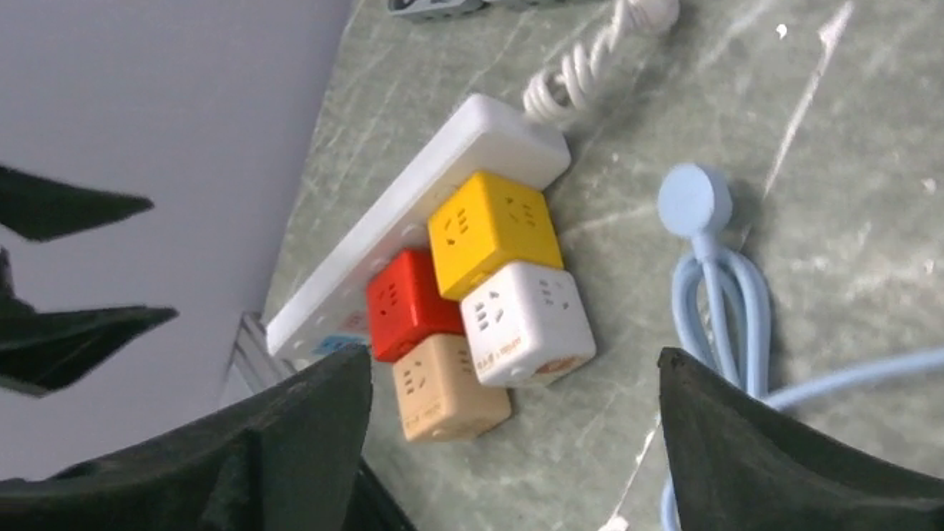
Q1. To push the beige cube adapter @ [452, 410] toward the gripper, which side of it should your hand go on, left or right, as seen from the camera?
A: left
B: right
A1. A

Q2. If the gripper shifted slightly right, as seen from its camera, would its distance to the beige cube adapter @ [452, 410] become smaller or larger?
A: larger
B: smaller
A2. A

